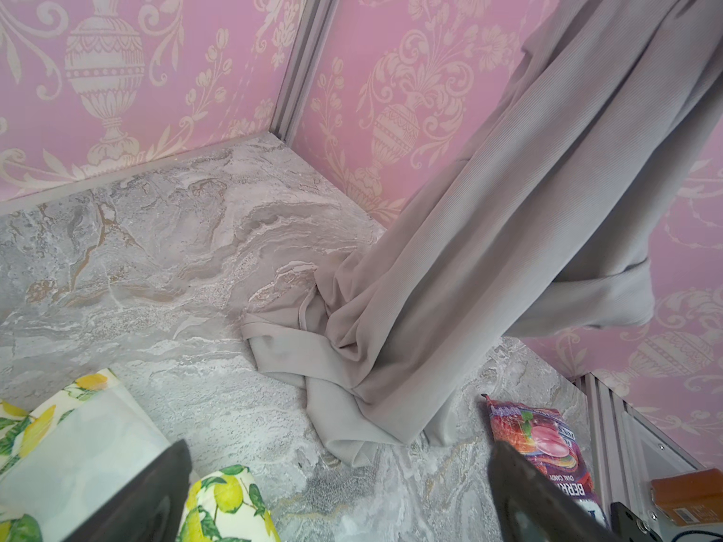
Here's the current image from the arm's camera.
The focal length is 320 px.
<question>Along the approach direction, how far must the gripper still advance to reach the lemon-print cloth at x=227, y=533?</question>
<answer>4.5 cm</answer>
<question>As seen by the hand camera, should the hand move up or down to line up on the lemon-print cloth at x=227, y=533?</question>
<answer>down</answer>
<question>I'm aiming for the lemon-print cloth at x=227, y=533: left or right from here?</question>
<answer>left</answer>
